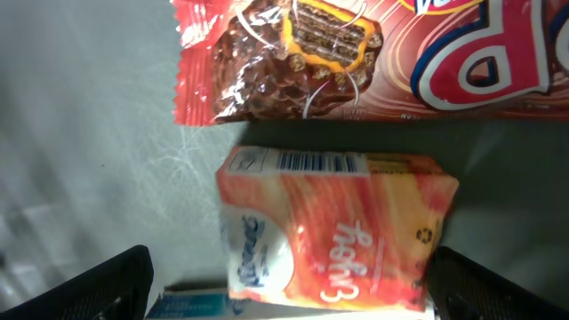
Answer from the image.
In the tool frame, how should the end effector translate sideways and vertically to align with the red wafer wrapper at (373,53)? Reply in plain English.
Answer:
To line the gripper up with the red wafer wrapper at (373,53) in its own frame, it should move 26 millimeters right and 63 millimeters up.
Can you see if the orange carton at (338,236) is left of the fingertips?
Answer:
No.
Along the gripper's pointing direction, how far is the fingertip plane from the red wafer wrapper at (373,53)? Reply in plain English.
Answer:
The approach depth from the fingertips to the red wafer wrapper at (373,53) is about 18 millimeters.
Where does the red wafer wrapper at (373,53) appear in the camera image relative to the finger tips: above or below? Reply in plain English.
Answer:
The red wafer wrapper at (373,53) appears above the finger tips in the camera image.
